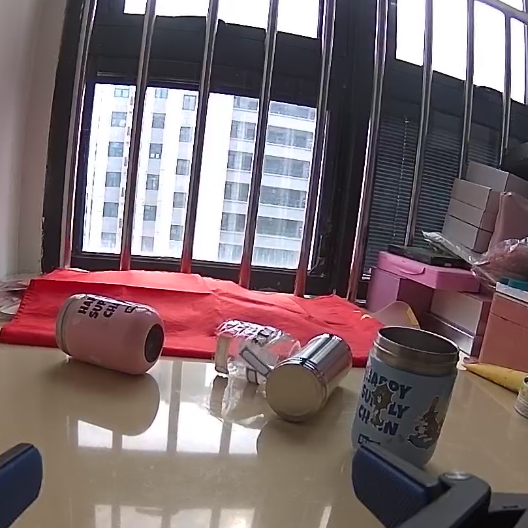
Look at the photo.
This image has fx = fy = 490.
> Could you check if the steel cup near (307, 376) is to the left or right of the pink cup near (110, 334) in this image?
right
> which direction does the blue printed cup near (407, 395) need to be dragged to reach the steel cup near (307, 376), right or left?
left
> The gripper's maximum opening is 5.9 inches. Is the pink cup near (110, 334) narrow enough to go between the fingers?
yep
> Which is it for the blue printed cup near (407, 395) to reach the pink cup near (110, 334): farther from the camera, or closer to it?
farther
